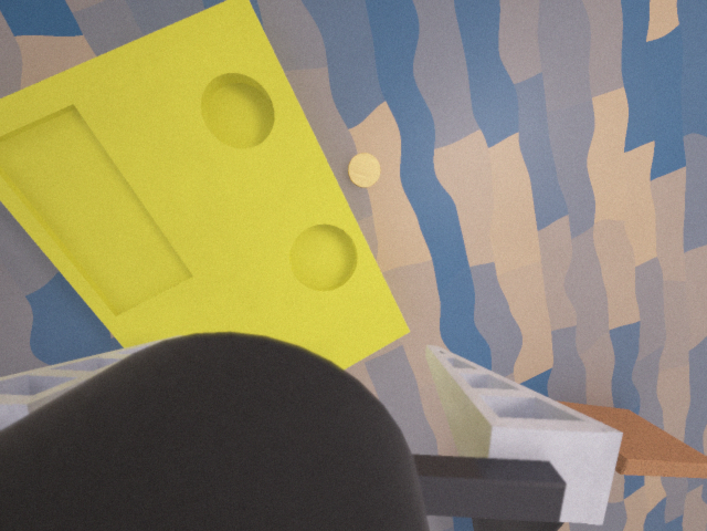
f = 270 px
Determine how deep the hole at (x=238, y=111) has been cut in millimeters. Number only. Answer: 10
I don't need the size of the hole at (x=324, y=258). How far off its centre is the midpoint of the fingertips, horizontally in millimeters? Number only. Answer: 34
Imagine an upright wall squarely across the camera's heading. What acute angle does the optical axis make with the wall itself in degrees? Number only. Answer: 15
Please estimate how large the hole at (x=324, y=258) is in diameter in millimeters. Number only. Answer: 37
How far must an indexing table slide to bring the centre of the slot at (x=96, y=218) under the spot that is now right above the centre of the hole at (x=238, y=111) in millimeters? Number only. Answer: 81
